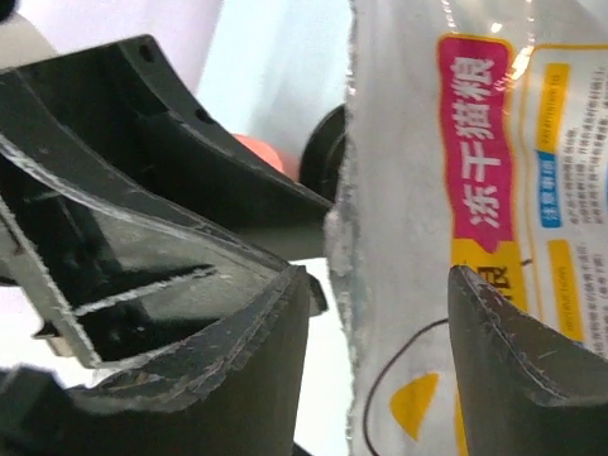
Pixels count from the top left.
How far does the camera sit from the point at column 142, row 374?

8.0 centimeters.

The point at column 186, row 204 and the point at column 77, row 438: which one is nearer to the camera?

The point at column 77, row 438.

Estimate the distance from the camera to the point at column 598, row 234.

20.7 centimeters.

